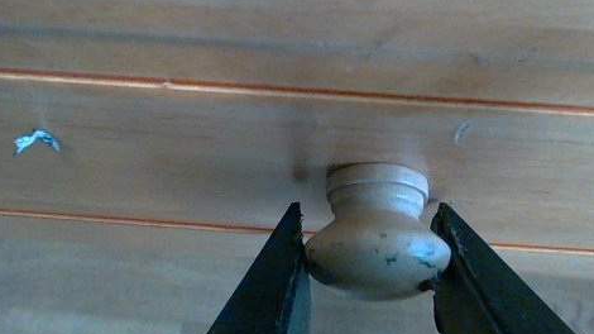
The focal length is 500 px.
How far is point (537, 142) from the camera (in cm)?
7.4
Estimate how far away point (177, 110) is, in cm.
7.2
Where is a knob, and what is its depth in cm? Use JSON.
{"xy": [375, 244], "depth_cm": 7.8}
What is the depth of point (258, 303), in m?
0.070
